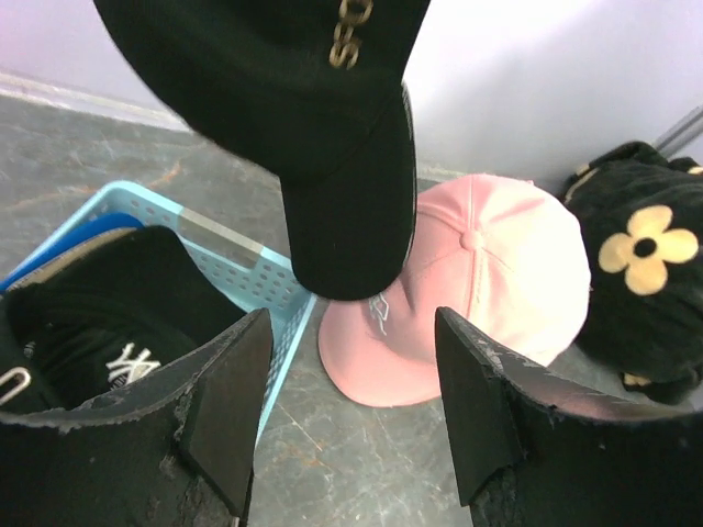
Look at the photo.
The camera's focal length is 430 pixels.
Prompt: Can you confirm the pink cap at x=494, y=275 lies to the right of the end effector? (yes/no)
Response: yes

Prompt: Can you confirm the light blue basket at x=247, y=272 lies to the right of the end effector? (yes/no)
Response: no

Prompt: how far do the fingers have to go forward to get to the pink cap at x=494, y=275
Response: That'd be 10.5 centimeters.

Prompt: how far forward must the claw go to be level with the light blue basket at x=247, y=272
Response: About 18.0 centimeters, forward only.

